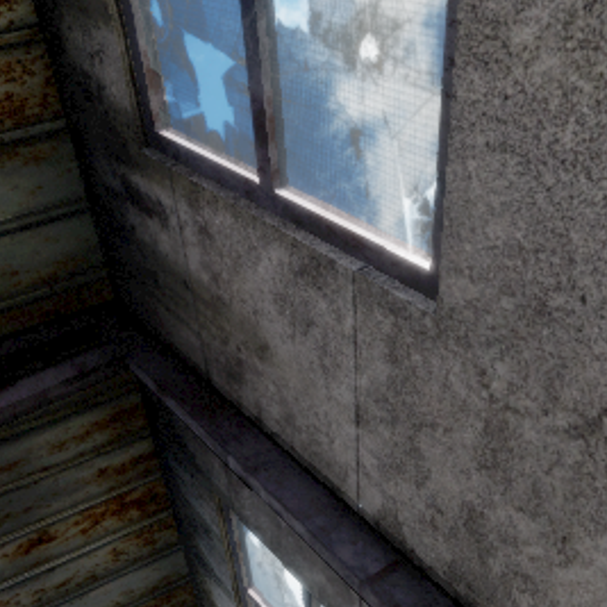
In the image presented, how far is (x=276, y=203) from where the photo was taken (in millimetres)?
3099

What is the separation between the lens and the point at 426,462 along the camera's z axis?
271 cm

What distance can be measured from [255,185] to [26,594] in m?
4.55

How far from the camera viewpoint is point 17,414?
14.1 ft

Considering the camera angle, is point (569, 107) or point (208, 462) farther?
point (208, 462)

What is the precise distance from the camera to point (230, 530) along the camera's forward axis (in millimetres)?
5310

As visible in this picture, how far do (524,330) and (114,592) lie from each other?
5.55 meters

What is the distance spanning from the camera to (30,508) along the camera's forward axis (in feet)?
18.2

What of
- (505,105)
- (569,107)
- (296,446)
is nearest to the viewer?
(569,107)

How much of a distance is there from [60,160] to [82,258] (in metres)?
0.63

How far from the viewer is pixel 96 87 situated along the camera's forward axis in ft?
13.3

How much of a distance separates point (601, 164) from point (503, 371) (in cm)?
69

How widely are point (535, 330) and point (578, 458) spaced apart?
0.39 m

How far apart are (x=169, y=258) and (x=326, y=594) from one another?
2111 mm

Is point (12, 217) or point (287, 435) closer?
point (287, 435)

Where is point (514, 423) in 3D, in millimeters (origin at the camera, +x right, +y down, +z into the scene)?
(656, 384, 2243)

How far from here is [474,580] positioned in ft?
8.89

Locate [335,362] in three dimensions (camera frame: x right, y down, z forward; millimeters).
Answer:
(129, 261, 3019)

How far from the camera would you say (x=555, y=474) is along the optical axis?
2.16 metres

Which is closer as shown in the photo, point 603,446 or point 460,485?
point 603,446

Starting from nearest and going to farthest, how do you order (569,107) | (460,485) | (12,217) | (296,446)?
(569,107) < (460,485) < (296,446) < (12,217)

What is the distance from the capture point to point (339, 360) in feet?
9.78

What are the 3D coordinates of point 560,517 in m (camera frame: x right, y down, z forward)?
(0.81, 0.67, 2.20)
